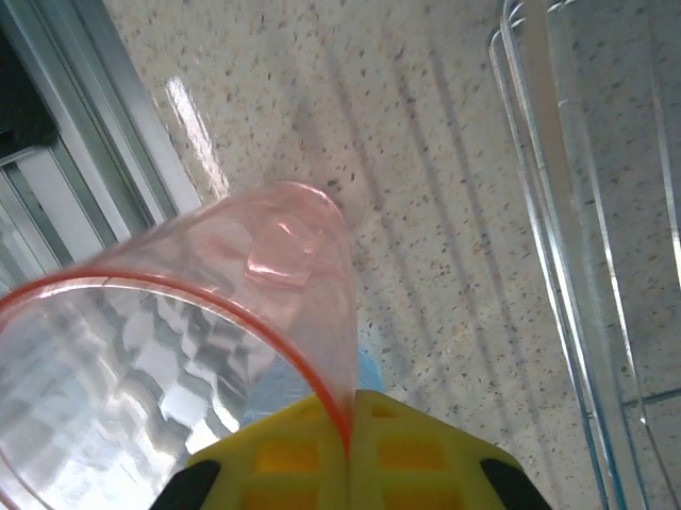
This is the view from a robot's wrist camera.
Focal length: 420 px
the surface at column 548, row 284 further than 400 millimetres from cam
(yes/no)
No
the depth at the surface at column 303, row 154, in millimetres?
The surface at column 303, row 154 sits about 206 millimetres away.
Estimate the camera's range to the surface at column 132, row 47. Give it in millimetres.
193 millimetres or so.
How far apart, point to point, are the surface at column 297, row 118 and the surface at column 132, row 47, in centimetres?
The distance is about 8.3 centimetres.
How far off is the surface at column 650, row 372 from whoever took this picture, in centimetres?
I'd estimate 23.8 centimetres.
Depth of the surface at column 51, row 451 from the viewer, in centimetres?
Its depth is about 11.0 centimetres.
